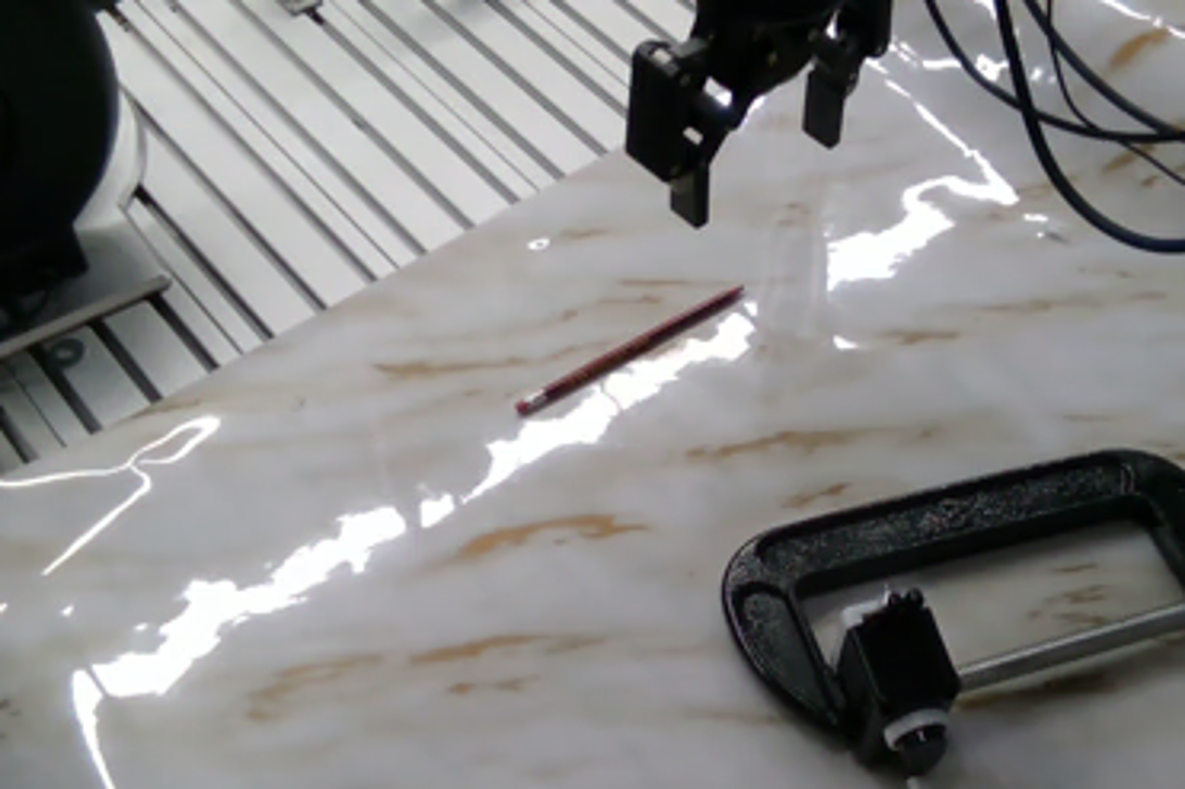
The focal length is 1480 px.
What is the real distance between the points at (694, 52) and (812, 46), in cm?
6.3
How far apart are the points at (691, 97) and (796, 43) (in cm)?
5.5
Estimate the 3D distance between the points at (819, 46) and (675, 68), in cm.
8.4
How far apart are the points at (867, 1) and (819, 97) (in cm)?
5.8
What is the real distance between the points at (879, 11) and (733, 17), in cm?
10.0
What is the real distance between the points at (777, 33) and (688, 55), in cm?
4.8
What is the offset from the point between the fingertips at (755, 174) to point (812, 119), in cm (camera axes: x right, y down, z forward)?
3.0, -3.1, 1.4
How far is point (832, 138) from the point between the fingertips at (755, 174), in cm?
4.5
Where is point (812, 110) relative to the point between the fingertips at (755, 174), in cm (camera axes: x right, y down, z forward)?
3.0, -3.5, 1.0
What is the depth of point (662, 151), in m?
0.66
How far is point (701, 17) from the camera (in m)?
0.65
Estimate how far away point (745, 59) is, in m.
0.66
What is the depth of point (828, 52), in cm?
69.4
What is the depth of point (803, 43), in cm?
68.6
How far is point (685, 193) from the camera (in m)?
0.70
